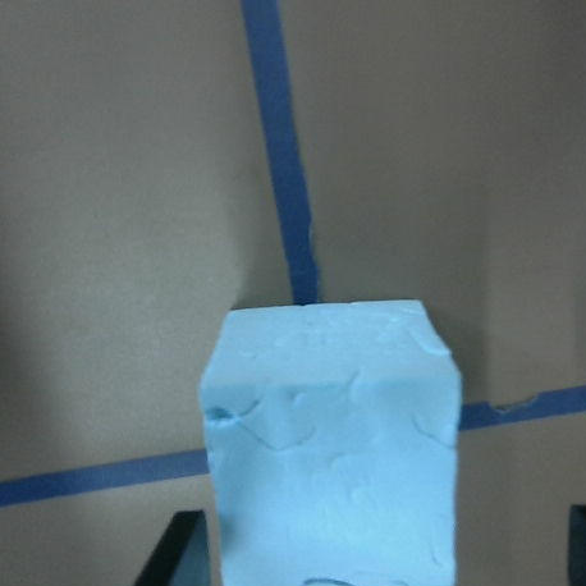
Prompt: What is the Euclidean distance from the gripper fingertips to the pale blue block @ (330, 402)?
Response: 1.8 inches

